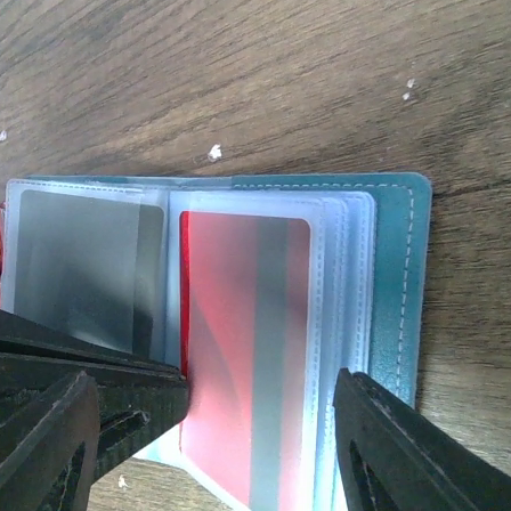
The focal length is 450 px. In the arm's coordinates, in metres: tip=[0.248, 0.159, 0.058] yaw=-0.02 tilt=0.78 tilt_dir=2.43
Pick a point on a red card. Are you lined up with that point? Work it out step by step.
Red card: pixel (245, 342)
Where the gripper would land if it went straight down: (282, 369)
Error right in the image ≈ -0.013 m
Error up in the image ≈ 0.005 m
Image right, in the arm's axes = (cos(yaw), sin(yaw)) = (cos(-0.02), sin(-0.02)) = (1.000, -0.020)
Image up, in the arm's axes = (-sin(yaw), cos(yaw)) = (0.020, 1.000)
Move = error right × image right + error up × image up = -0.013 × (1.000, -0.020) + 0.005 × (0.020, 1.000) = (-0.013, 0.005) m
Goal = tip + move = (0.248, 0.159) + (-0.013, 0.005) = (0.235, 0.164) m
Length of the move = √((-0.013)² + 0.005²) = 0.014 m
Lined up (within 0.02 m)? 0.014 < 0.02, so yes
